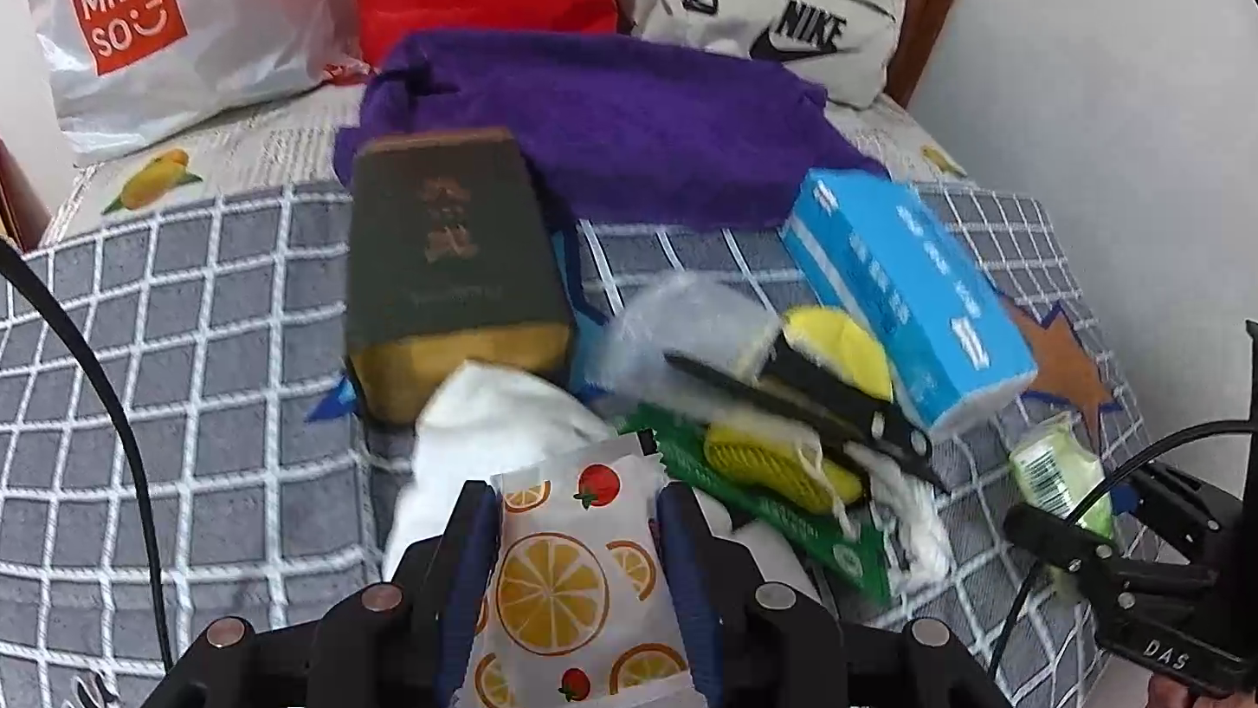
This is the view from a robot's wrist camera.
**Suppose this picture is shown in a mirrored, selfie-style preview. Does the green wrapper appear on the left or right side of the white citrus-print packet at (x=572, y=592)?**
left

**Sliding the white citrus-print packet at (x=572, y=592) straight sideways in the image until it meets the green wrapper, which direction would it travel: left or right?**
right

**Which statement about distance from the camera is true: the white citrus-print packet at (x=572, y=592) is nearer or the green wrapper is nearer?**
the white citrus-print packet is nearer

